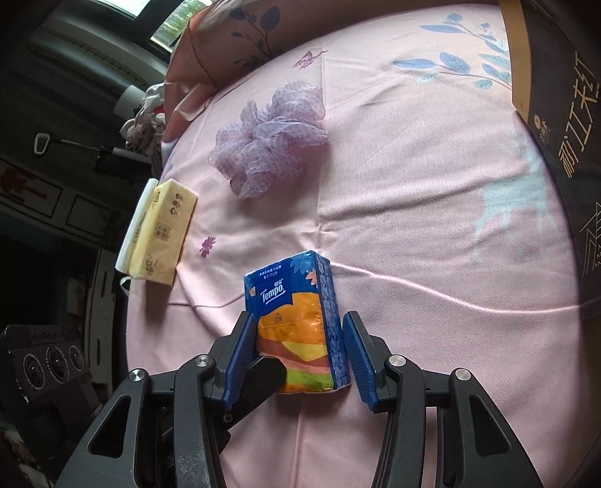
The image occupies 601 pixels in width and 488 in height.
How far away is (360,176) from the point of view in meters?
0.141

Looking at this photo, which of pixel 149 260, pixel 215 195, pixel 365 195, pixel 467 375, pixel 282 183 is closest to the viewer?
pixel 467 375

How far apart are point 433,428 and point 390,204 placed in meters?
0.123

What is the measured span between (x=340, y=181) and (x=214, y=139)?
243 millimetres

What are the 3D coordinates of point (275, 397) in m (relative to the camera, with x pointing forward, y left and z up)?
(0.126, 0.015, -0.088)

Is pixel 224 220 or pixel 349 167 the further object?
pixel 224 220

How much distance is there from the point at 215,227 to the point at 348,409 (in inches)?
7.76

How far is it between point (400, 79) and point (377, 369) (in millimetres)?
214

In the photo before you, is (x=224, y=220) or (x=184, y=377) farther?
(x=224, y=220)

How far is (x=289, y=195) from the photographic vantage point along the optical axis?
0.568ft

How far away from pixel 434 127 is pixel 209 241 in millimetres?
217

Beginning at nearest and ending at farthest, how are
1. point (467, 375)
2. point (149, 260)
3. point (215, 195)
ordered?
point (467, 375), point (149, 260), point (215, 195)

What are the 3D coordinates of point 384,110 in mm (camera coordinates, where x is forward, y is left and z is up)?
(144, -66, 112)

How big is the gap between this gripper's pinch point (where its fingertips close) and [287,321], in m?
0.021

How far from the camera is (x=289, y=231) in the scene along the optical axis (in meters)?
0.161

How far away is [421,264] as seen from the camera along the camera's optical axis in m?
0.105

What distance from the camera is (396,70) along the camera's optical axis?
0.483 ft

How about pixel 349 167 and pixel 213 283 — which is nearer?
pixel 349 167

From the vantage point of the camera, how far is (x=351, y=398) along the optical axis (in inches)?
4.02

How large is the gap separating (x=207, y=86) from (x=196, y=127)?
0.470 feet

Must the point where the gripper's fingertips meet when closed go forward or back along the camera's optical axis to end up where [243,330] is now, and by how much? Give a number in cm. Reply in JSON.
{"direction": "back", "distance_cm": 3.0}

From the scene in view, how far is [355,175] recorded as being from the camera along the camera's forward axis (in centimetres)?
14.3

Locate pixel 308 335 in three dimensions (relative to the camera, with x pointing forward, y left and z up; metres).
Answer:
(0.103, -0.005, -0.036)

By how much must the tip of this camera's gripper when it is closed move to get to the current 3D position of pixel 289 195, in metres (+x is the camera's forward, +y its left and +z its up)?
(0.044, 0.008, 0.083)

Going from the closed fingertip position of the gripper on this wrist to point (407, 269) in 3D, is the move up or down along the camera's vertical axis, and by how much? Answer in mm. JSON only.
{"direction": "up", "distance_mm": 30}

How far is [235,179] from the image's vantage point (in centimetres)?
19.3

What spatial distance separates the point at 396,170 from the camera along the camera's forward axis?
12.7 centimetres
